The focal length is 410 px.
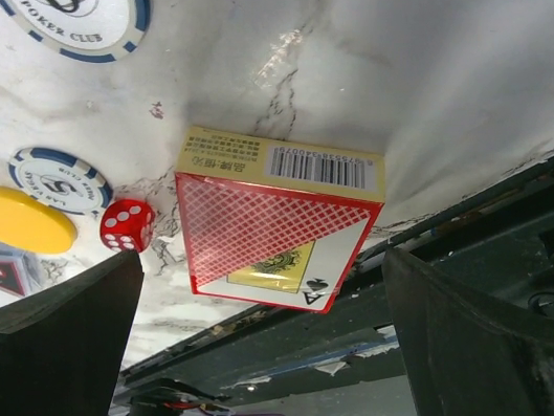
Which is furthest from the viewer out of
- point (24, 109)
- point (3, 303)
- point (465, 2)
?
point (3, 303)

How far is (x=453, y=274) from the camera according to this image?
19.7 centimetres

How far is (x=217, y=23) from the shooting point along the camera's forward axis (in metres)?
0.106

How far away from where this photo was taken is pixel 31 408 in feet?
0.275

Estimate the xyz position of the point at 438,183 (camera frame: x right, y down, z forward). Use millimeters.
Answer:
(57, -9, 145)

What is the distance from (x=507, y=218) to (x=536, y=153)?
0.147 ft

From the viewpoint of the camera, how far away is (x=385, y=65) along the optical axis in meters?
0.110

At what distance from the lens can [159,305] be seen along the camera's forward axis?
0.894 ft

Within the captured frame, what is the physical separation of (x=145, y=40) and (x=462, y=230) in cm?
14.6

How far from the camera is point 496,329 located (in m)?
0.076

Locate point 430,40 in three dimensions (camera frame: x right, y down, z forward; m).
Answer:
(0.039, -0.042, 0.102)

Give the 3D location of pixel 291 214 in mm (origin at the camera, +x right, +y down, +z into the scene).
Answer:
(5, 2, 136)

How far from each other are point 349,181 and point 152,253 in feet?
0.409

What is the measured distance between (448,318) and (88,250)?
0.189m

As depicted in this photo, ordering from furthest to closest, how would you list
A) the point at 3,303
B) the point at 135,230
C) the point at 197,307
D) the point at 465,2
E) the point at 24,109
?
the point at 3,303
the point at 197,307
the point at 135,230
the point at 24,109
the point at 465,2

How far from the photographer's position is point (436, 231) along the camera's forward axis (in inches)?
6.95

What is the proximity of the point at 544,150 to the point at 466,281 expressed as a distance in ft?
0.301

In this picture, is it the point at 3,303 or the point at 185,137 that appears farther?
the point at 3,303

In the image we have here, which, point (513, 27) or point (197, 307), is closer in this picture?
point (513, 27)

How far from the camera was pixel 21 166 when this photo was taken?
16.2 cm

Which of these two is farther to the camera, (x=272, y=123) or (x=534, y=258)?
(x=534, y=258)

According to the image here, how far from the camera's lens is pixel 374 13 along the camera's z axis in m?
0.098

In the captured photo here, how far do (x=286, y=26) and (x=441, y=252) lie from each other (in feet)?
0.421
